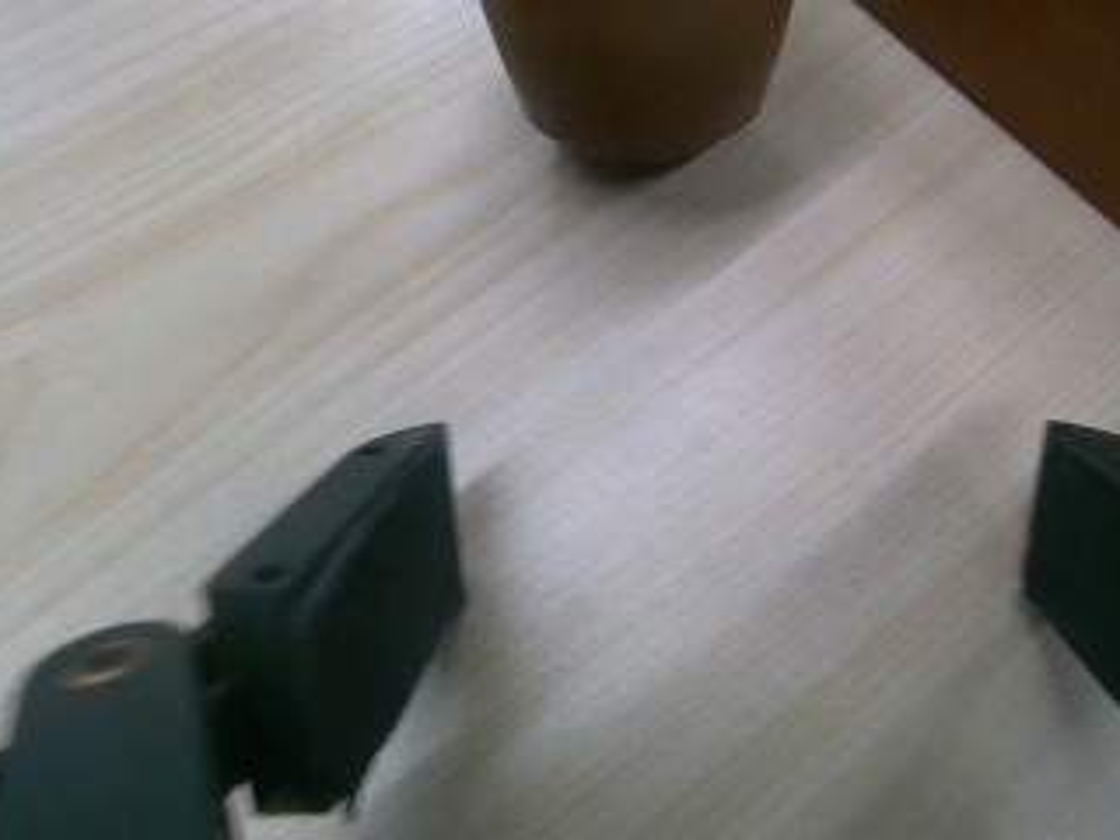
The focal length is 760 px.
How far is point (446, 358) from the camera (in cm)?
11.7
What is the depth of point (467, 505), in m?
0.11
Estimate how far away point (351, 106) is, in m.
0.13
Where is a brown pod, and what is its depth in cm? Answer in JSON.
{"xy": [638, 75], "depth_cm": 9.8}
